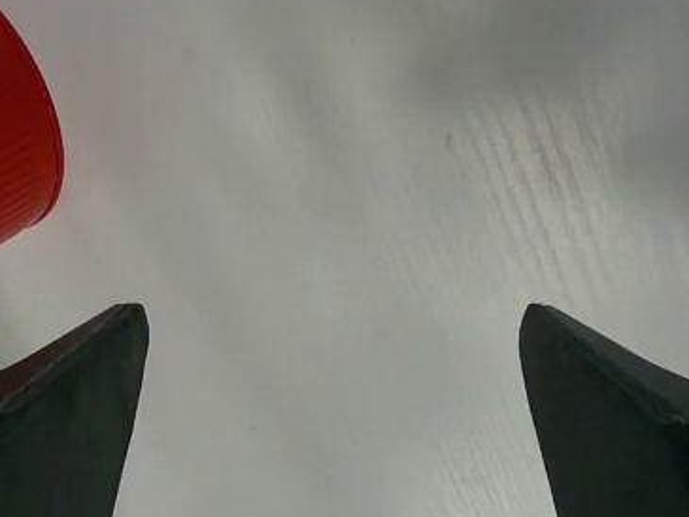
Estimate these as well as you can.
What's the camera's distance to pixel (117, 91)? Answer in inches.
8.9 in.

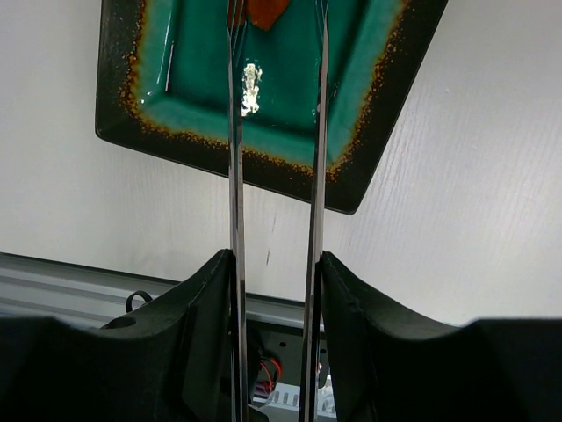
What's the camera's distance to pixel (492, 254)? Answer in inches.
11.2 in.

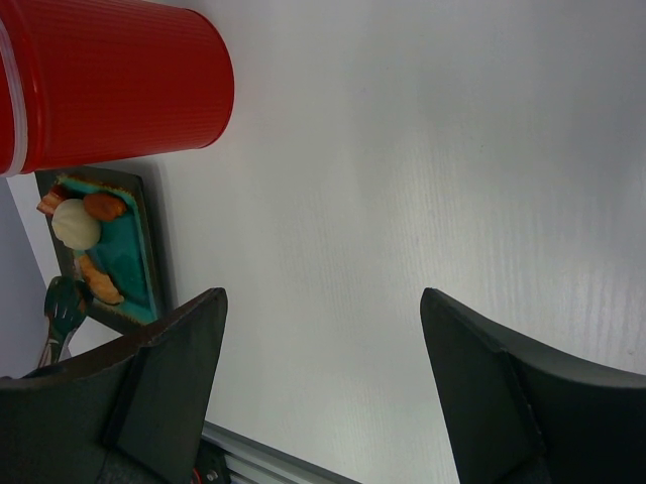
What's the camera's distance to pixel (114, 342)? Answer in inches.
3.7 in.

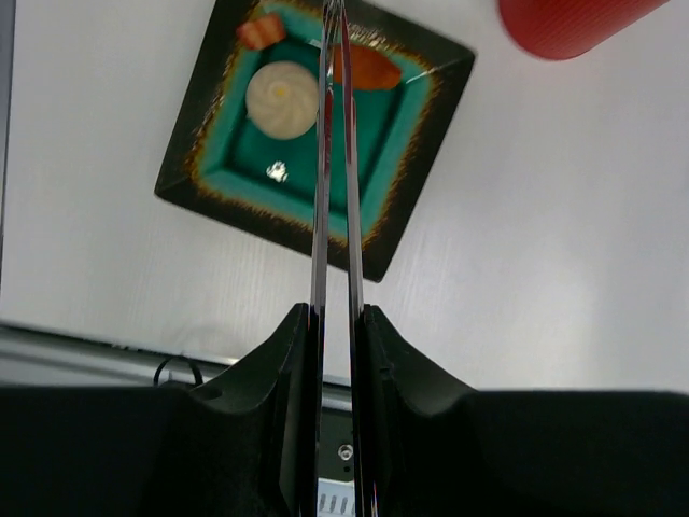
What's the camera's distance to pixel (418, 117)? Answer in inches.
13.6 in.

